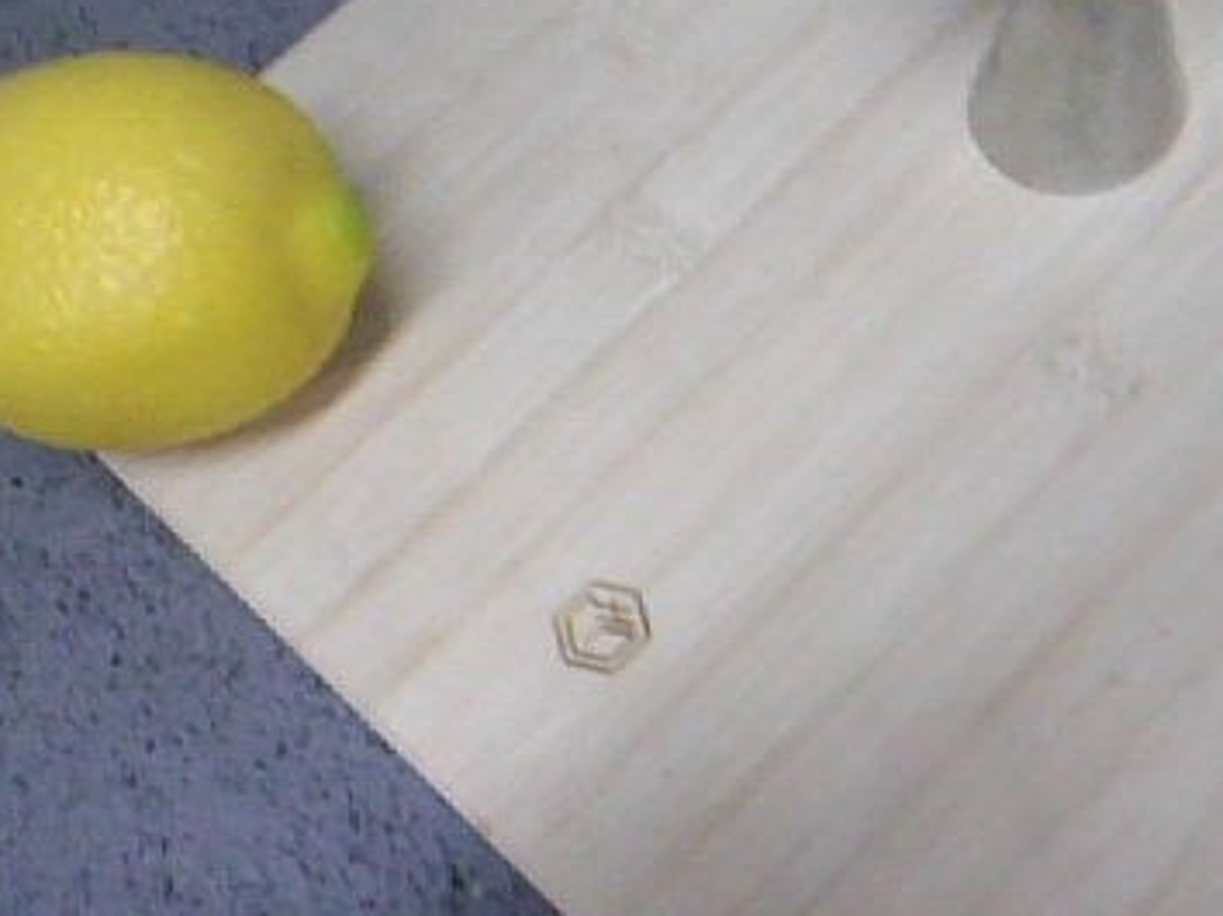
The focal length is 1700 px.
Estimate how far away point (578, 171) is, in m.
0.331
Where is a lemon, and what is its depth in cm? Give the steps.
Location: (119, 247)
Edge pixels: (117, 53), (117, 444)
Size in the image = 444 - 53 = 391 px
Actual size ≈ 6.2 cm
Distance = focal length · actual size / size in the image = 1700 · 6.2 / 391 = 27.0 cm
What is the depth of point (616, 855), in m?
0.284
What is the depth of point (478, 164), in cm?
33.3
